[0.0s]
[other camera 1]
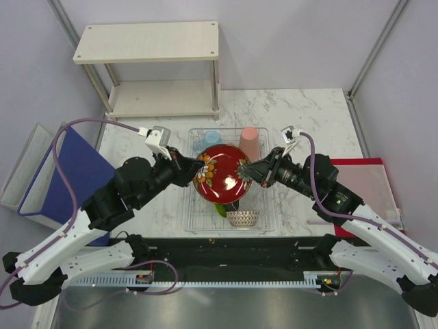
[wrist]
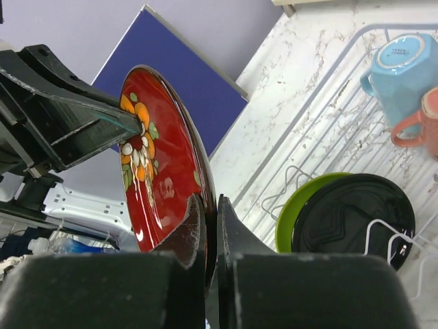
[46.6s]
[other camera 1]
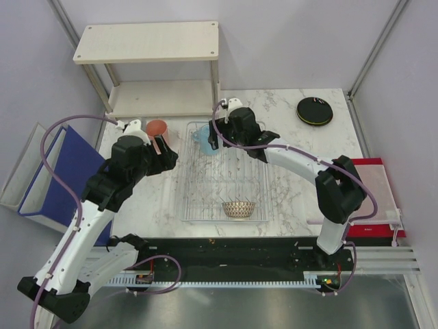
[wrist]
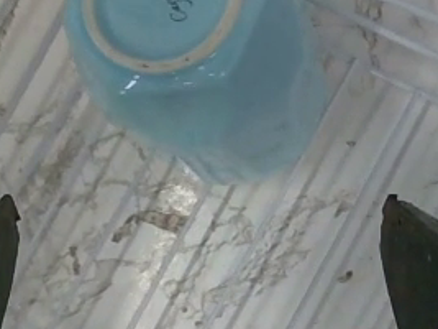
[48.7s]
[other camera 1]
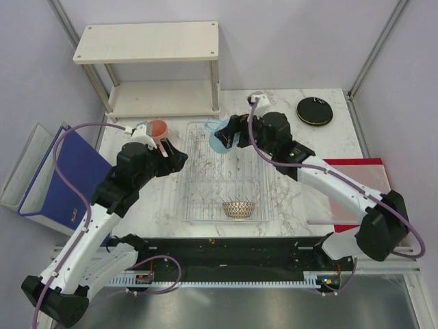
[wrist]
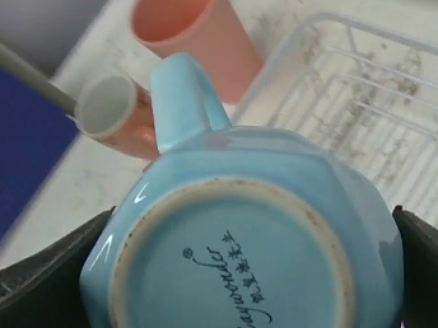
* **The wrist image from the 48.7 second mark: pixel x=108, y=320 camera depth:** 10.2 cm.
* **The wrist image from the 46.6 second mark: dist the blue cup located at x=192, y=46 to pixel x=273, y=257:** 14.4 cm.
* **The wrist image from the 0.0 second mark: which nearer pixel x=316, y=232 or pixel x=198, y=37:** Pixel x=316, y=232.
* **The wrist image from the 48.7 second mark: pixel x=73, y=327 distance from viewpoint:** 11.3 cm.
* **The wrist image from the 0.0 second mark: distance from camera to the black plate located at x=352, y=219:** 30.0 cm.
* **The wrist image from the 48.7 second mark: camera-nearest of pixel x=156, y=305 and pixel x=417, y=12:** Pixel x=156, y=305.
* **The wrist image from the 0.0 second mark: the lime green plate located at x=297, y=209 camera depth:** 31.6 cm.
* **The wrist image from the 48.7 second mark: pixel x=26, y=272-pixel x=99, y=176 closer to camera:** Pixel x=26, y=272.
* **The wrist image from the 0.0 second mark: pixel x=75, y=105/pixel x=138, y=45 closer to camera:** Pixel x=75, y=105.
